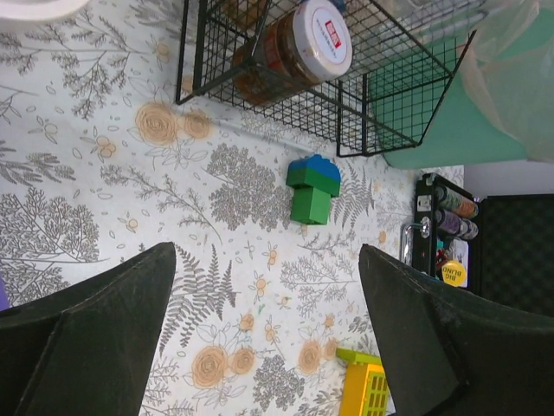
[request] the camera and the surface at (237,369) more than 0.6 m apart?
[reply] no
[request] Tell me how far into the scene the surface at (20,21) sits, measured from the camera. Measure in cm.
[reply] 18.0 cm
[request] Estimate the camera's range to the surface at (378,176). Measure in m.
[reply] 0.544 m
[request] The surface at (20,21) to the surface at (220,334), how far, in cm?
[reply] 29.0 cm
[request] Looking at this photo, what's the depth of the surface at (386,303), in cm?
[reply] 11.6 cm
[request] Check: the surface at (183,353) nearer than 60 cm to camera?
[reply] yes
